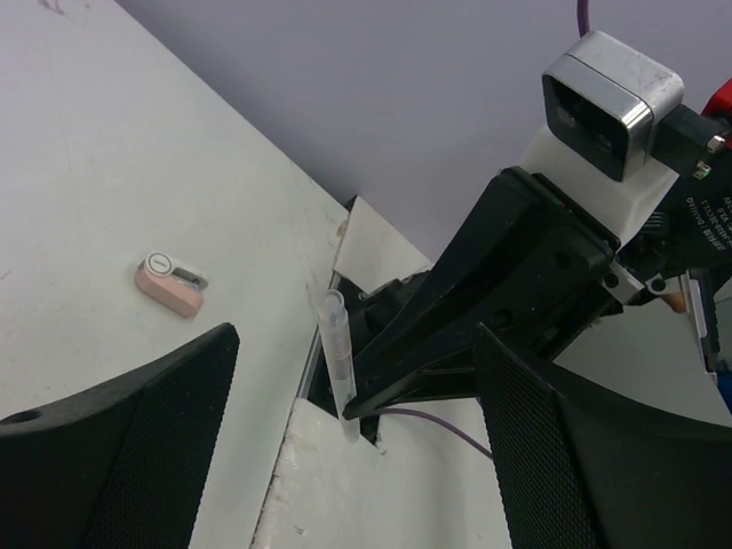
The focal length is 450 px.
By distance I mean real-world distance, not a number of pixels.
Tell me the distance between the point at <689, 438> and the point at <144, 28>.
76.5 cm

What's the camera depth reading for the point at <224, 52>?
63.4 cm

In this picture, how far from the camera is the point at <69, 498>?
7.3 cm

